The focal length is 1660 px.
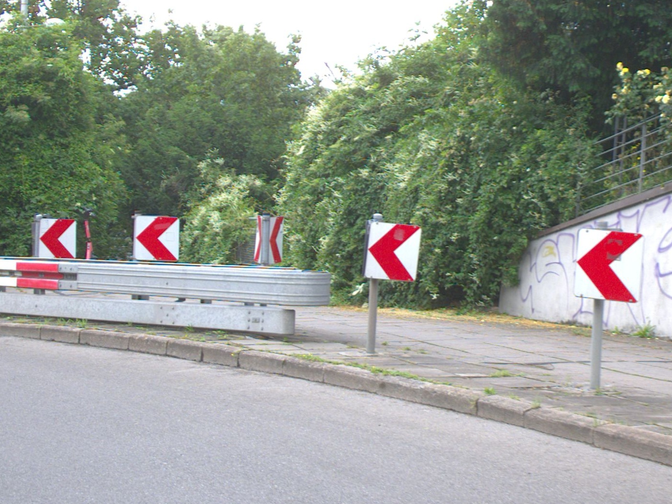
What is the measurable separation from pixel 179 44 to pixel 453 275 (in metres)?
25.6

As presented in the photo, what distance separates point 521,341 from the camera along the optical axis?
16895mm

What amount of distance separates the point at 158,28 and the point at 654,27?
89.8 ft

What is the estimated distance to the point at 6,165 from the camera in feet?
108

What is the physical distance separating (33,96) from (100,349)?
18.4 metres

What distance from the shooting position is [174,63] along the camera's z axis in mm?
46382

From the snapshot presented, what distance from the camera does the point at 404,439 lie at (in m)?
11.0

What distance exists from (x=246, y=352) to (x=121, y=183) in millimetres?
20500

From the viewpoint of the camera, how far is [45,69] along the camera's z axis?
111ft

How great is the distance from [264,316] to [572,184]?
5258mm

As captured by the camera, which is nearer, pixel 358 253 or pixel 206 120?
pixel 358 253

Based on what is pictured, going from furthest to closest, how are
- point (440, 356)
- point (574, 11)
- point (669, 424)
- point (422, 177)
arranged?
point (422, 177), point (574, 11), point (440, 356), point (669, 424)

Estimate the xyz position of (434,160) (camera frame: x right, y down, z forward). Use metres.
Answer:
(1.26, -1.16, 21.28)

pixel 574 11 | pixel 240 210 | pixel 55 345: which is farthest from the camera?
pixel 240 210

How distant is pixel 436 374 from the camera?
14.1 metres

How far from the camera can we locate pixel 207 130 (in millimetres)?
36753

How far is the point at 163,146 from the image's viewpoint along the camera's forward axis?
121 feet

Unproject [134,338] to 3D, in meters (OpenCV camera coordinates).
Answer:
(-2.08, 0.89, 17.10)

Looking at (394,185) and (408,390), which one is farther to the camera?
(394,185)

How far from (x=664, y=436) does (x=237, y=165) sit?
89.6 feet

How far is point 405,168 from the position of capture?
22466 mm

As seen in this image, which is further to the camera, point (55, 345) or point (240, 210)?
point (240, 210)

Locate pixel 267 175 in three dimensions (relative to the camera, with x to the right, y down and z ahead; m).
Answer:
(-1.49, -1.66, 36.29)
